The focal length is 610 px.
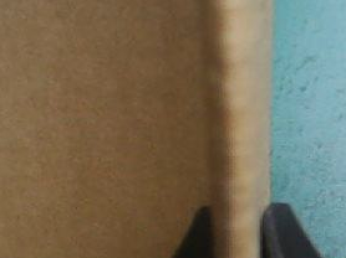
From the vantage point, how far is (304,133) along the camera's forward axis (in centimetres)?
38.9

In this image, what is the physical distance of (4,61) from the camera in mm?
168

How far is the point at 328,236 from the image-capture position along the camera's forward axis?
36.6 cm

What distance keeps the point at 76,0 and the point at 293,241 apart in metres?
0.09

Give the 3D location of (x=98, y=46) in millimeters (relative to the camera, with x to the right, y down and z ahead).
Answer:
(-19, -21, 160)

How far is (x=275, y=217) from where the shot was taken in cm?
11.2

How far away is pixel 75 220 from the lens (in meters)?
0.18

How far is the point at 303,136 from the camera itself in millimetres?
388

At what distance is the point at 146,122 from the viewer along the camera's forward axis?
0.17 m

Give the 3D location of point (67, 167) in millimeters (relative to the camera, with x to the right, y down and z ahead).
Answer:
(-29, 11, 175)

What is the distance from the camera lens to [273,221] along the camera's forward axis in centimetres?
11.0

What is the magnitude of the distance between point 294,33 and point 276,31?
12mm

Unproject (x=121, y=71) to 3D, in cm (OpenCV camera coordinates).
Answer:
(-1.3, -1.5, 16.1)

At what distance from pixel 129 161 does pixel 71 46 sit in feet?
0.11

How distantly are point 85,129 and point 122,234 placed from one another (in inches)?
1.26

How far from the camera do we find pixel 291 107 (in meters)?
0.40

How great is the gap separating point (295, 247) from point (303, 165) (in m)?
0.29
